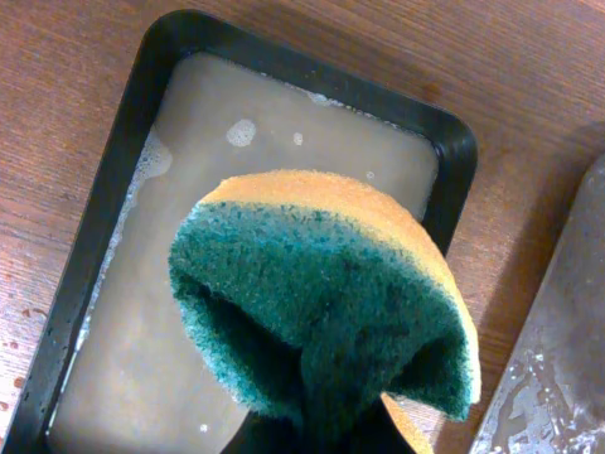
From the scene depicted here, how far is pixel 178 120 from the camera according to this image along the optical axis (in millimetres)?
247

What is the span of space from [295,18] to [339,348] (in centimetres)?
24.3

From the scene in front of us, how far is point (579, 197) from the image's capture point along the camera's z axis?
0.274 metres

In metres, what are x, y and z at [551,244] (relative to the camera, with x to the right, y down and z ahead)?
(0.173, 0.012, 0.275)

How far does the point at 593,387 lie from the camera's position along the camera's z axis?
0.280m

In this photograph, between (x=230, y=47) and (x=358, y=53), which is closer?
(x=230, y=47)

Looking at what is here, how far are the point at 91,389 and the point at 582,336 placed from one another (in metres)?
0.327

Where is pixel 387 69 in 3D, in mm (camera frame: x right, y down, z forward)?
(55, -102, 263)

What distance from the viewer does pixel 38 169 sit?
24.6 centimetres

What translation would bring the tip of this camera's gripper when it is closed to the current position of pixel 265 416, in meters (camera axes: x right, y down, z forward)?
(-0.010, -0.004, -0.031)

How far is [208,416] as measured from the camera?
25.7 centimetres

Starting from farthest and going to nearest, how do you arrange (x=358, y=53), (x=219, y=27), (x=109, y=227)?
1. (x=358, y=53)
2. (x=109, y=227)
3. (x=219, y=27)

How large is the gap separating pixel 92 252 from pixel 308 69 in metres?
0.155

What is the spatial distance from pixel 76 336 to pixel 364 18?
0.858 ft

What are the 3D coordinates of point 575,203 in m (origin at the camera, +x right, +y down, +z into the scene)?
(0.190, -0.016, 0.274)

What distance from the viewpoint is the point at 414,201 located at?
0.860 feet

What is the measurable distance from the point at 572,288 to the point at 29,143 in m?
0.362

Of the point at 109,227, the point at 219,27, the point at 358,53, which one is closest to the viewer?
the point at 219,27

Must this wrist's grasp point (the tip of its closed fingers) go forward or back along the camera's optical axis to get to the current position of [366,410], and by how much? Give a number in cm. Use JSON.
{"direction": "back", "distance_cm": 3.1}

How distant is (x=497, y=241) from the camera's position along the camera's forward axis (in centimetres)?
27.1

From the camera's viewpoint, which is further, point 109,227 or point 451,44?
point 451,44

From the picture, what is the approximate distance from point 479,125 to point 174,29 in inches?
7.72

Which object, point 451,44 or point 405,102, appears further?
point 451,44

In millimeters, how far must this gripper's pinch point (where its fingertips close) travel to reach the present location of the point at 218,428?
195

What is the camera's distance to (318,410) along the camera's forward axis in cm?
6.7

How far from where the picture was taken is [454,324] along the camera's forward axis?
0.214 feet

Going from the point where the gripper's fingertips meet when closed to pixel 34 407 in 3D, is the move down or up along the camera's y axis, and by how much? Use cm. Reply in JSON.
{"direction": "down", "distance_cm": 6.3}
